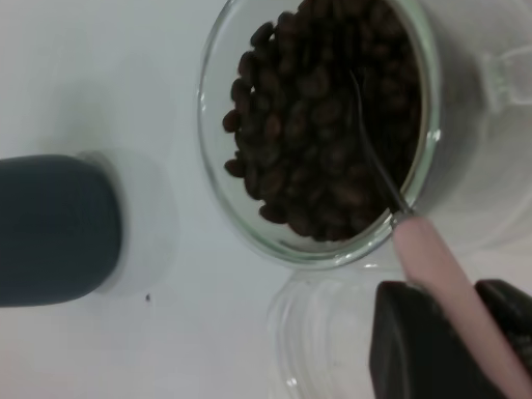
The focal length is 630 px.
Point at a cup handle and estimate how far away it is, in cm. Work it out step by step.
Position in the image: (507, 72)
Opposite edges: (504, 53), (516, 105)
Span in pixels = √((516 − 504)² + (105 − 53)²) = 53 px
Actual span ≈ 1.7 cm
Distance from the camera = focal length × actual span ÷ span in pixels = 630 × 1.7 ÷ 53 = 20.2 cm
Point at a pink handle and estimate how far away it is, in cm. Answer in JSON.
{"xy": [431, 266], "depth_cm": 11.9}
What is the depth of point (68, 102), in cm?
44.3
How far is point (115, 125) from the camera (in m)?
0.396
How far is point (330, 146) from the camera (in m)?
0.182
